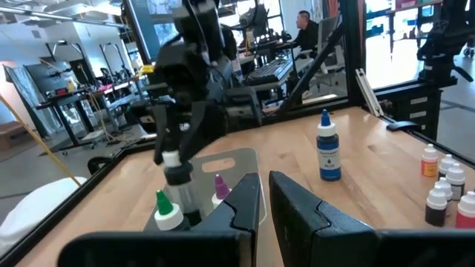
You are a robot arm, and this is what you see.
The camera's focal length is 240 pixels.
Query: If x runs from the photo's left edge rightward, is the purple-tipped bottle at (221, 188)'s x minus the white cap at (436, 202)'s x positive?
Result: no
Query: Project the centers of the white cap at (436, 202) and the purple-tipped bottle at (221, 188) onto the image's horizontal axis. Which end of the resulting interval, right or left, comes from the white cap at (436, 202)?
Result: right
